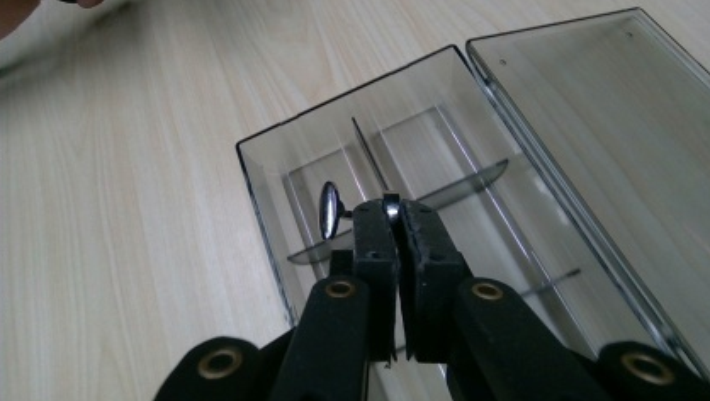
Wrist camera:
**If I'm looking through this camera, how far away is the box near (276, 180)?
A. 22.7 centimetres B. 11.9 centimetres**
A.

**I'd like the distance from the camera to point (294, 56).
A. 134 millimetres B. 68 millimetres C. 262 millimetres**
C.

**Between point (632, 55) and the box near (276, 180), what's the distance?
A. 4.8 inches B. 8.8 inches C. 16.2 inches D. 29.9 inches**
B.

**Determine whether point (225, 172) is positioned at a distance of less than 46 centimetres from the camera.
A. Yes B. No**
A.

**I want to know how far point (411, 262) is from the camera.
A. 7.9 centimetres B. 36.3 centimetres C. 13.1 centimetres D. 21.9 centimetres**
A.

